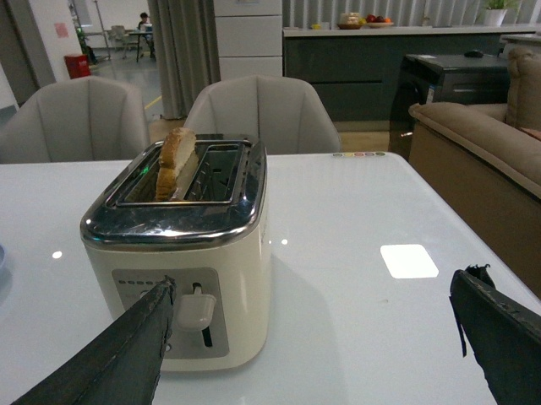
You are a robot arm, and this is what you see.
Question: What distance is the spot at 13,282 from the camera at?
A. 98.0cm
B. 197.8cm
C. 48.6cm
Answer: C. 48.6cm

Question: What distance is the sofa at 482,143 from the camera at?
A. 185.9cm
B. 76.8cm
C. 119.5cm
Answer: C. 119.5cm

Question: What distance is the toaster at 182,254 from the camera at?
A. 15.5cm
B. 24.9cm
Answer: B. 24.9cm

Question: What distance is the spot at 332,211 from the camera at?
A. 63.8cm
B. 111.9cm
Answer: A. 63.8cm

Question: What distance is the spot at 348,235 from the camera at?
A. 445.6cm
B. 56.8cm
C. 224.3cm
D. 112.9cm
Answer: B. 56.8cm

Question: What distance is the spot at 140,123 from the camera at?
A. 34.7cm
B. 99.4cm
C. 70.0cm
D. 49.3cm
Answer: B. 99.4cm

